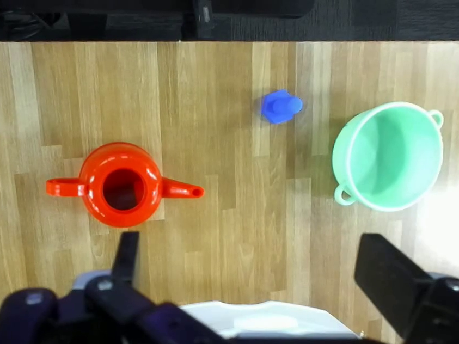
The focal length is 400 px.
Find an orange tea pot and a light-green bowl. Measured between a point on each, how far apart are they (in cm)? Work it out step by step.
Orange tea pot: pixel (95, 163), depth ≈ 48.3 cm
Light-green bowl: pixel (345, 149), depth ≈ 57.0 cm
Gap across the image ≈ 34.2 cm
Depth gap = 57.0 − 48.3 = 8.7 cm
Distance = √(gap across the image² + depth gap²) = √(34.2² + 8.7²) = 35.3 cm
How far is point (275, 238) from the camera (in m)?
0.626
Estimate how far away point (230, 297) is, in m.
0.632
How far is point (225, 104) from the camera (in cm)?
57.4
